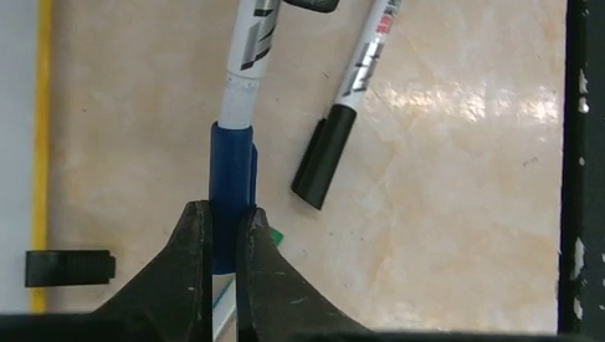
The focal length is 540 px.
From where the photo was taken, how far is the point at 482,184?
219 mm

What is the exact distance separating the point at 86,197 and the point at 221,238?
0.341 feet

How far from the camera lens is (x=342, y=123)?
213mm

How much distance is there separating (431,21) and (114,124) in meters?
0.141

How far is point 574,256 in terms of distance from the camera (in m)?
0.215

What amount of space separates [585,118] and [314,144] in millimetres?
104

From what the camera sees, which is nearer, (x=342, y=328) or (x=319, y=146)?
(x=342, y=328)

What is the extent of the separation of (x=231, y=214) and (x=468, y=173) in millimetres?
115

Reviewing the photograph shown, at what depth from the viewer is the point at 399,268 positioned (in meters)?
0.214

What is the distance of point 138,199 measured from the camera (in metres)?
0.218

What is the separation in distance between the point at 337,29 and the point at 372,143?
0.051 meters

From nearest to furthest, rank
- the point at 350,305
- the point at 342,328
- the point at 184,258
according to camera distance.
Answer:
the point at 342,328 → the point at 184,258 → the point at 350,305

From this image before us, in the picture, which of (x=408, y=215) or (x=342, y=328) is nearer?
(x=342, y=328)

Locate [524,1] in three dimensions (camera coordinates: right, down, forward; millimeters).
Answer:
(90, -69, 232)

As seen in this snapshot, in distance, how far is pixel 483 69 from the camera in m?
0.227

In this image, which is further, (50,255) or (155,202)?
(155,202)

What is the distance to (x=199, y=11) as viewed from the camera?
232mm

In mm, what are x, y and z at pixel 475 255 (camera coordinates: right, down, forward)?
(64, 32, 215)

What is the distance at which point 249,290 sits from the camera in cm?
8.9

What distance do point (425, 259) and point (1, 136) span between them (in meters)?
0.168

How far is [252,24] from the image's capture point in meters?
0.121

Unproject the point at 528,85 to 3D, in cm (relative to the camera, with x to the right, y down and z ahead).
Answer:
(8.8, -3.4, 22.6)

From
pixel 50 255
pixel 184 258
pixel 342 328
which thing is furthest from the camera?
pixel 50 255
